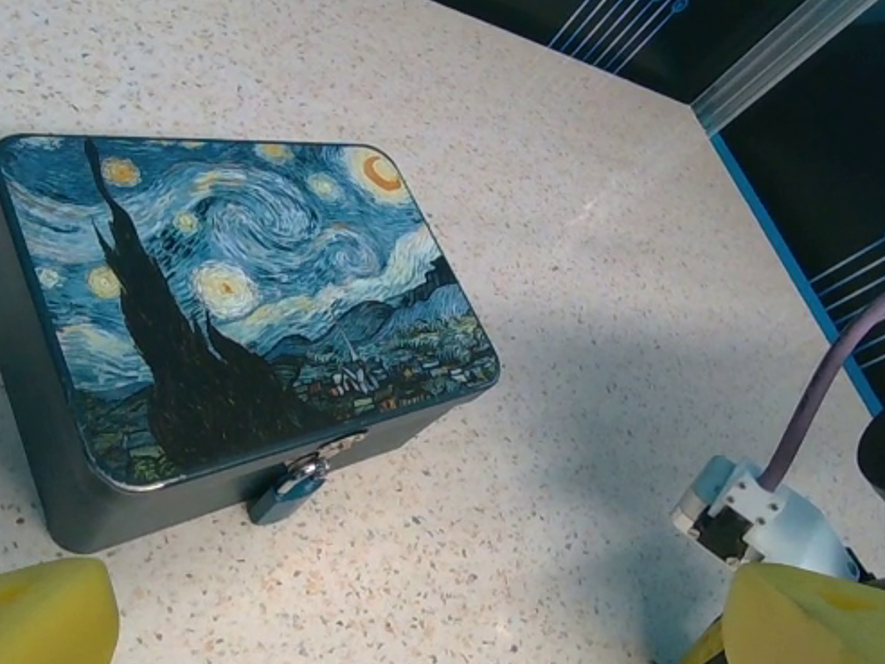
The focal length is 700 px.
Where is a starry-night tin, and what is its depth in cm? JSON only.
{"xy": [222, 321], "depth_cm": 23.6}
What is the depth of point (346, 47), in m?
0.503
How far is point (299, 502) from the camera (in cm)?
28.2
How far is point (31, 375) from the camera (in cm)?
22.2
